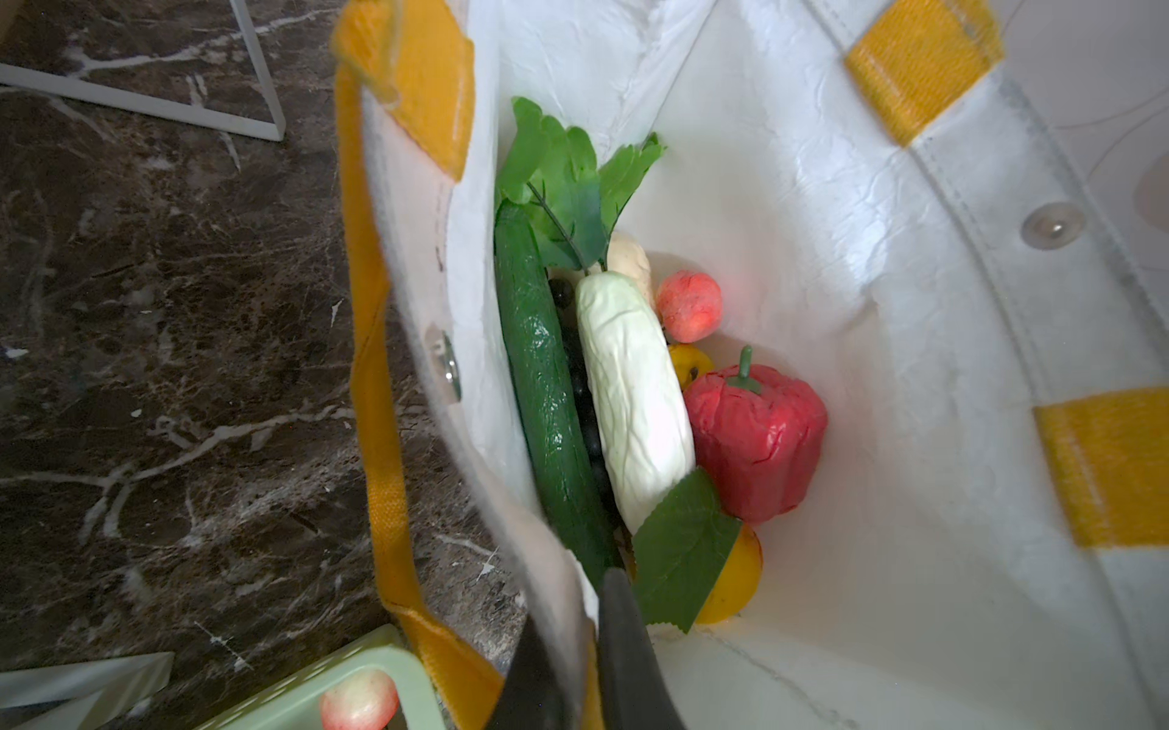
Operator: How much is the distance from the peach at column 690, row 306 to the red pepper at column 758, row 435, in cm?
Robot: About 8.0 cm.
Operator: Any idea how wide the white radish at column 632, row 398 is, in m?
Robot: About 0.041 m.
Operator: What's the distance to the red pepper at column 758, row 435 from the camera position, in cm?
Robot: About 19.1 cm.
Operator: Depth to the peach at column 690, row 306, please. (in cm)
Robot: About 23.7 cm.
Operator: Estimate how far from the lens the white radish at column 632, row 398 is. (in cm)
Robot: About 18.6 cm.
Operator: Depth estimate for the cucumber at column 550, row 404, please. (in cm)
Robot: About 18.8 cm.
